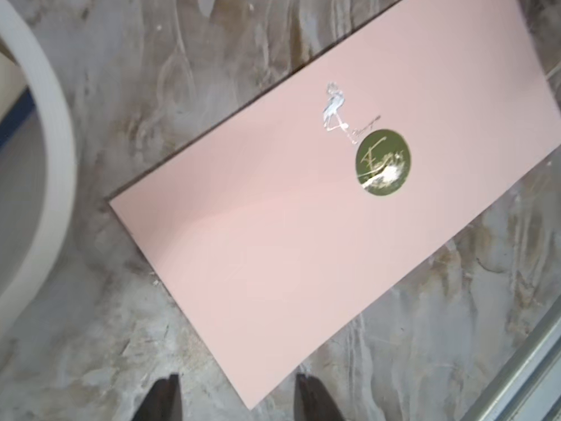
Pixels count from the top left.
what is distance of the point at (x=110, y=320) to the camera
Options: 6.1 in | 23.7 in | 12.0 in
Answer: 6.1 in
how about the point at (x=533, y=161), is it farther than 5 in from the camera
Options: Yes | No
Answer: Yes
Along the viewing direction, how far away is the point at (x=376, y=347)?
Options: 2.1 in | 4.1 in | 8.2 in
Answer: 8.2 in
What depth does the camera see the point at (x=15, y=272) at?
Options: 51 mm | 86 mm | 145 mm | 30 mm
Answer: 86 mm
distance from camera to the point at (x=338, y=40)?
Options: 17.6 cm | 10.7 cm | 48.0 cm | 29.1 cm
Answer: 17.6 cm
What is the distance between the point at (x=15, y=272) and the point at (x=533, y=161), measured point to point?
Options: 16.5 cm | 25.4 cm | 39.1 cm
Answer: 25.4 cm
